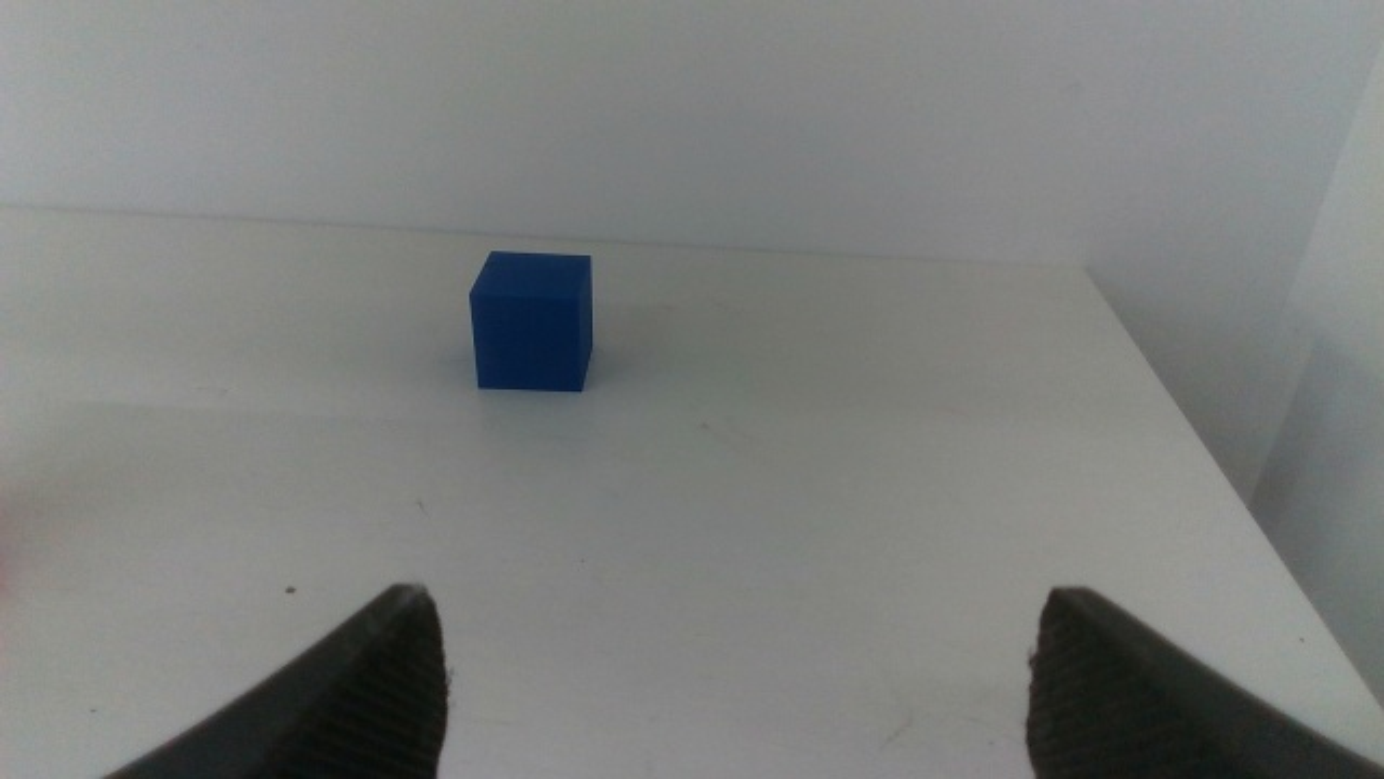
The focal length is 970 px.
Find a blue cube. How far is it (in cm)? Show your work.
Location: (530, 293)
Endpoints: (530, 254), (530, 388)
Span in the image = 388 - 254 = 134 px
Physical span ~ 6.7 cm
Distance = focal length * physical span / span in the image = 970 * 6.7 / 134 = 48.5 cm
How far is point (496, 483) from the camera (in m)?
0.406
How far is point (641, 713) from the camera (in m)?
0.303
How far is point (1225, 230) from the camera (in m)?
0.619
